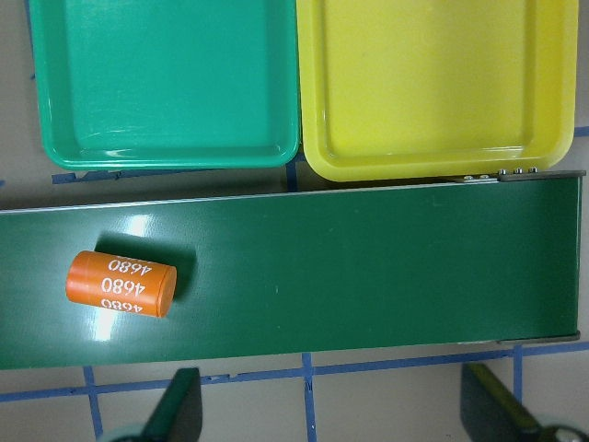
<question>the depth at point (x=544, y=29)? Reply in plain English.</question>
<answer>Close to 41.8 centimeters.</answer>
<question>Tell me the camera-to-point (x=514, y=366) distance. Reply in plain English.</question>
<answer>About 48.1 centimeters.</answer>
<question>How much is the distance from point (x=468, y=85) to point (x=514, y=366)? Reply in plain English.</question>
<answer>Around 31.3 centimeters.</answer>
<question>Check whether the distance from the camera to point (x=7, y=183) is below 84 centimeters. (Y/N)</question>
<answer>Y</answer>
